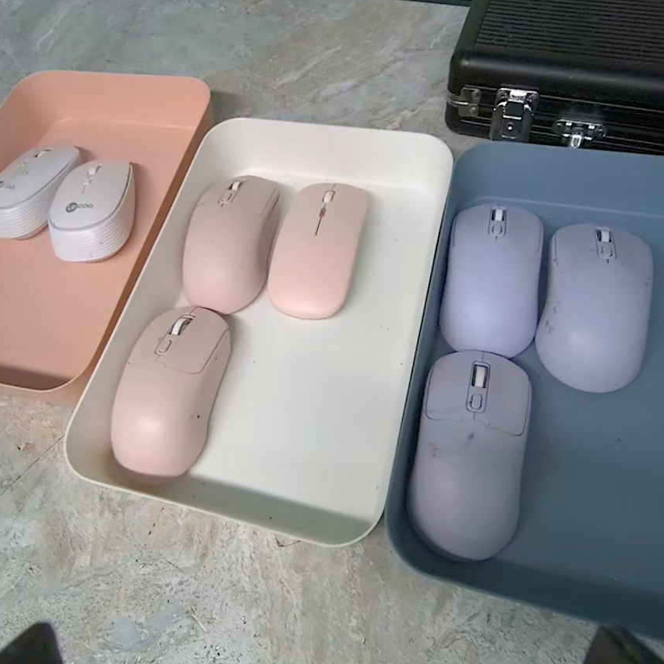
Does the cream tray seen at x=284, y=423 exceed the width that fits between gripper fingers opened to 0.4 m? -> No
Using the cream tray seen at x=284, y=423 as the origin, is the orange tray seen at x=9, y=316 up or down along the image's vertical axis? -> Up
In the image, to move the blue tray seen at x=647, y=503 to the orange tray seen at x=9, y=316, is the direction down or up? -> Up
